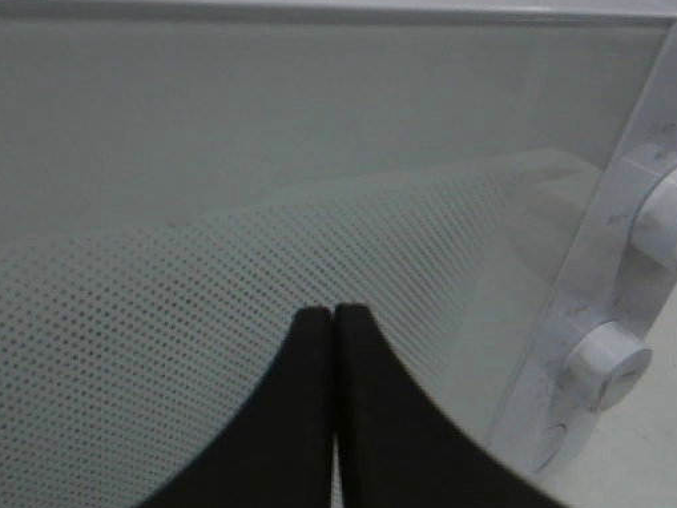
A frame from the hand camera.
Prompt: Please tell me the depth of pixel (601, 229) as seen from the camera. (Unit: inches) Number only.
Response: 8.5

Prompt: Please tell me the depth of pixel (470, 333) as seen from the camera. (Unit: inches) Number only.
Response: 8.0

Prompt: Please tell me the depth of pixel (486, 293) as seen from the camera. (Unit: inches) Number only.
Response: 7.7

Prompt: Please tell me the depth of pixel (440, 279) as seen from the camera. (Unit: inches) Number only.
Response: 7.0

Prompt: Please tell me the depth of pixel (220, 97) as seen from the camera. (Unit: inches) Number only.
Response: 4.4

